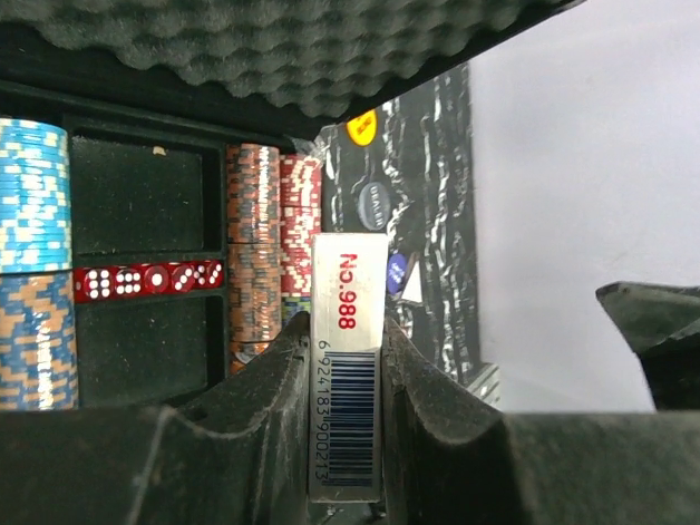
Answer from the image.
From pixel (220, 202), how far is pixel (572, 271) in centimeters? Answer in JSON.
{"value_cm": 58.2}
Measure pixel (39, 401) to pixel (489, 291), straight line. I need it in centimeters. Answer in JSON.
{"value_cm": 69.3}
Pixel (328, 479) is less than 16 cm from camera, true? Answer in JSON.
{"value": true}
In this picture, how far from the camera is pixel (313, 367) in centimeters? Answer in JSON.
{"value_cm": 11.1}
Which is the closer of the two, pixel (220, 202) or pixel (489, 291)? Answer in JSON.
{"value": "pixel (220, 202)"}
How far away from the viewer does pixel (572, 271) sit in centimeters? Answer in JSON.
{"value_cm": 72.1}
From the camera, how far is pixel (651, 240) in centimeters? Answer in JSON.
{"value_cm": 65.5}
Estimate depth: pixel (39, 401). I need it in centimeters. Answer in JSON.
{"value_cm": 21.9}
